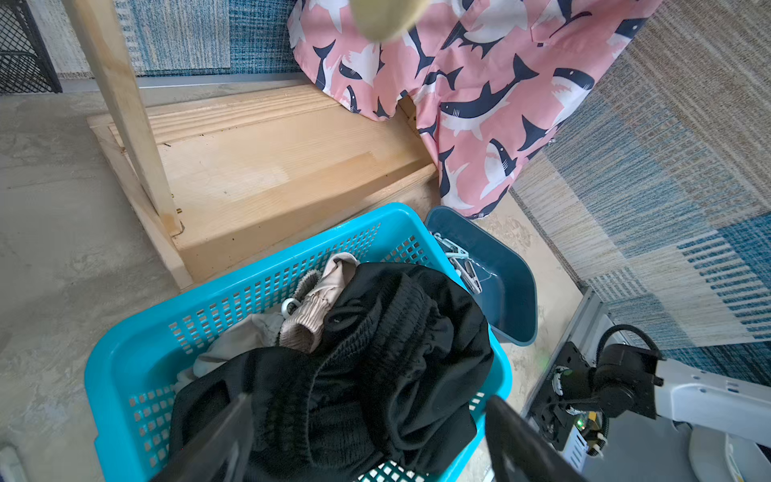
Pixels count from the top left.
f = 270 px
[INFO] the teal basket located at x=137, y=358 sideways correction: Left: 178 millimeters.
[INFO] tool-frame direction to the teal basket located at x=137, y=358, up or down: Down.
